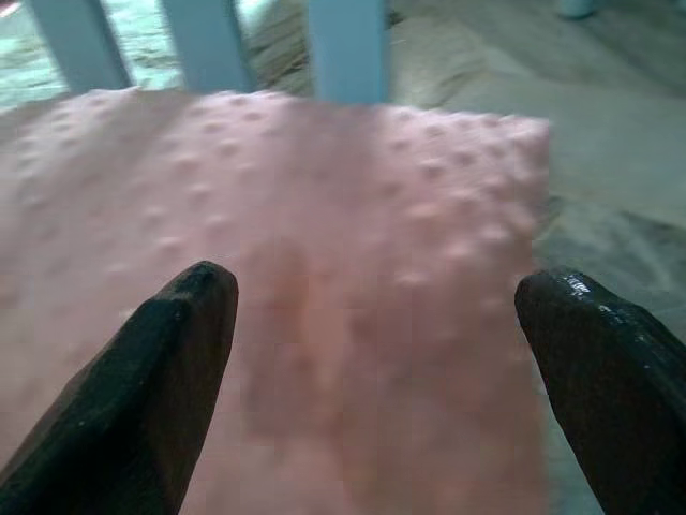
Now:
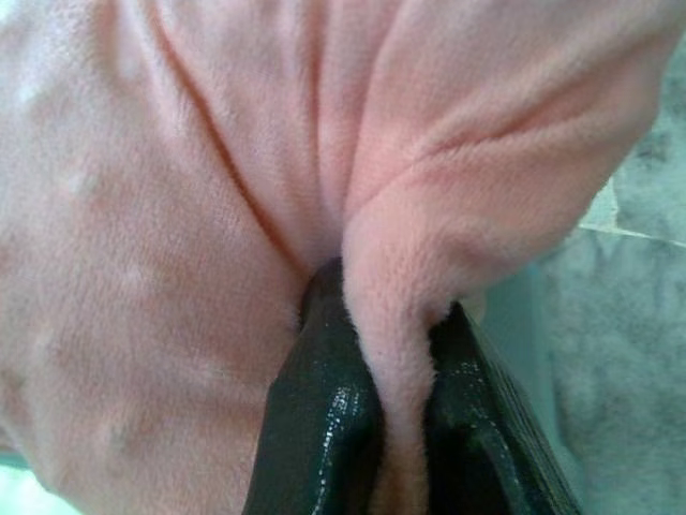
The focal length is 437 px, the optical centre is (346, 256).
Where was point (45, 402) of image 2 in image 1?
out of view
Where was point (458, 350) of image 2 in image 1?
on the gripper
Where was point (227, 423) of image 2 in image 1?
out of view
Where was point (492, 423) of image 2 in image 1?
on the gripper
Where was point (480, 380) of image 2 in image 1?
on the gripper
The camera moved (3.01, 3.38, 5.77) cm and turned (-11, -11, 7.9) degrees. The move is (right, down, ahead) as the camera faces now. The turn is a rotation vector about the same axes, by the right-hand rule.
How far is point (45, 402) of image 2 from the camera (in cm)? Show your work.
Same point in image 1: out of view, so can't triangulate
Depth by eye ≈ 8.6 cm
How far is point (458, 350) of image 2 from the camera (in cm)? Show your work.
Same point in image 1: it moves with the camera, so can't triangulate
Depth by eye ≈ 6.1 cm
